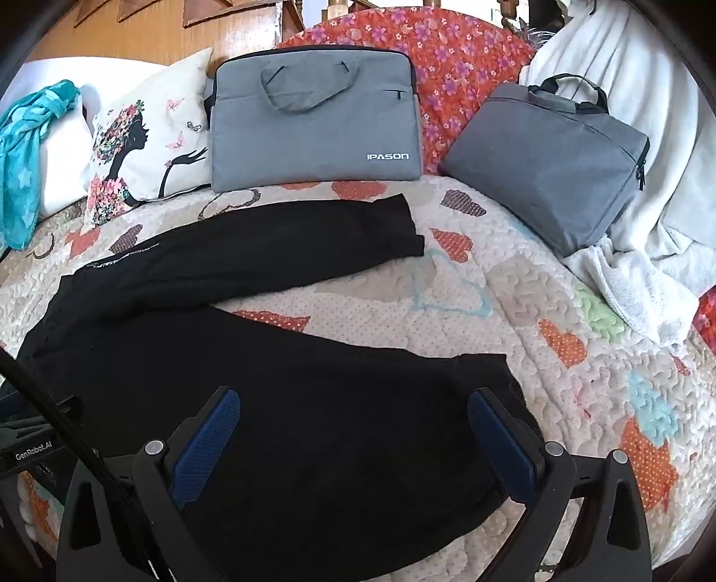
Input: What's nearer the camera in this picture, pixel (376, 117) or pixel (449, 136)?
Output: pixel (376, 117)
Input: Pixel (283, 99) farther than pixel (264, 281) by, in m?
Output: 0.138
Input: pixel (440, 217) vs pixel (383, 259), which is further away
Output: pixel (440, 217)
Input: Need depth of pixel (466, 394) from the camera. Use m.
Output: 0.144
Input: Could you tell me how far apart pixel (466, 394) and pixel (449, 136) really are, in m?
Output: 0.559
